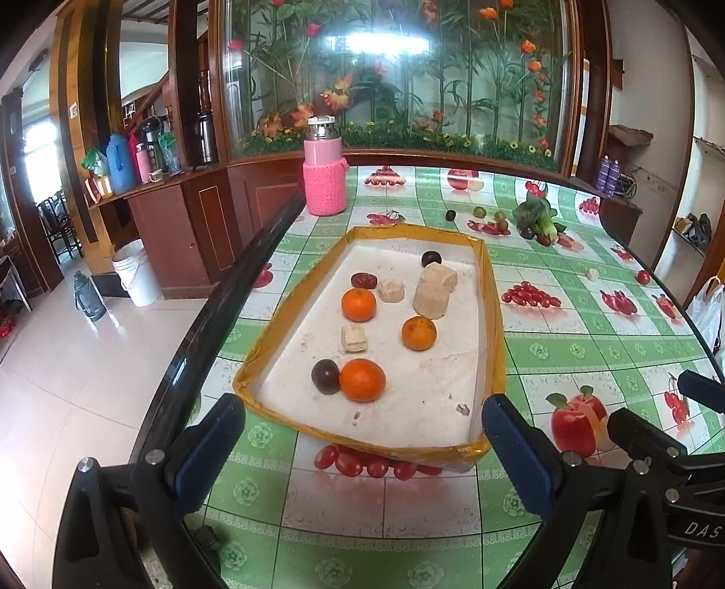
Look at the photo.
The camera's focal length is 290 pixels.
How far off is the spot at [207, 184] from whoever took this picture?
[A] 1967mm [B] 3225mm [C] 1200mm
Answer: C
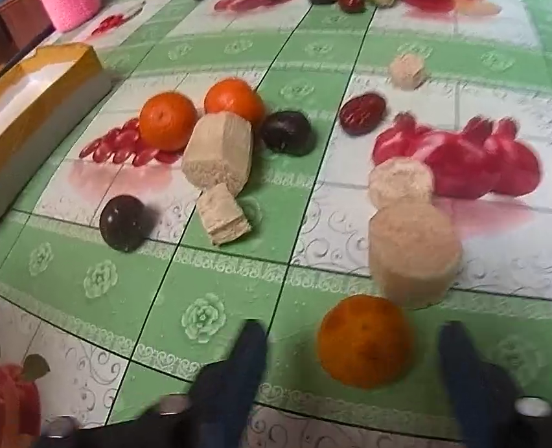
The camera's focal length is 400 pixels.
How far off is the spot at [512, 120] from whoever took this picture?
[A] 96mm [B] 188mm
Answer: B
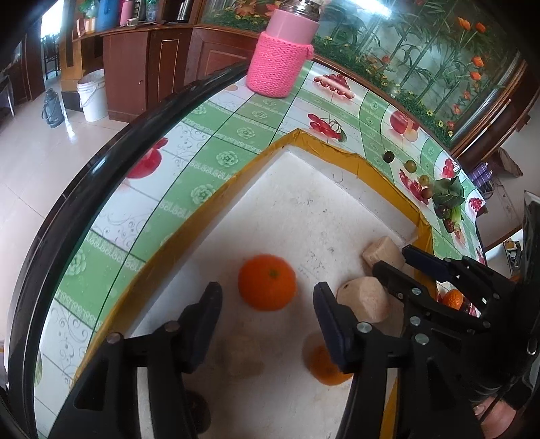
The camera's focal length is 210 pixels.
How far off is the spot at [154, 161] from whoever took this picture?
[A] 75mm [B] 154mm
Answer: B
